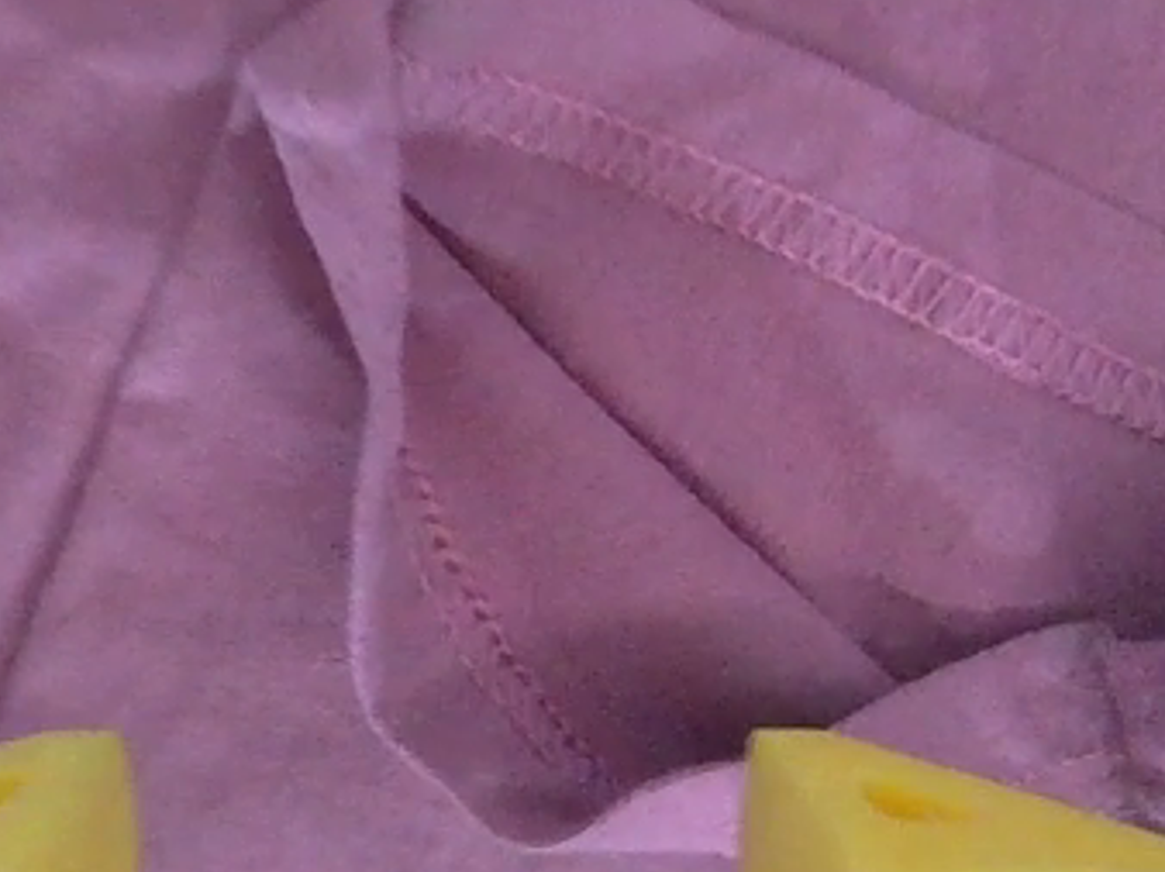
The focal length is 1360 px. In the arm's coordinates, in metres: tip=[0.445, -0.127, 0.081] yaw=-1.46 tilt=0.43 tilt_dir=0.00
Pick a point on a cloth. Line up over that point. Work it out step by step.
Cloth: at (580, 125)
Spot straight below the gripper: (408, 601)
Gap right in the image: about 0.019 m
Gap up in the image: about 0.053 m
Image right, in the arm's axes = (cos(yaw), sin(yaw)) = (cos(-1.46), sin(-1.46)) = (0.111, -0.994)
Image up, in the arm's axes = (-sin(yaw), cos(yaw)) = (0.994, 0.111)
Move = gap right * image right + gap up * image up = 0.019 * (0.111, -0.994) + 0.053 * (0.994, 0.111) = (0.055, -0.013) m
Target = tip + move = (0.445, -0.127) + (0.055, -0.013) = (0.500, -0.140) m
Distance to move = sqrt(0.055^2 + (-0.013)^2) = 0.057 m
Lined up already (within 0.02 m)? 0.057 >= 0.02, so no
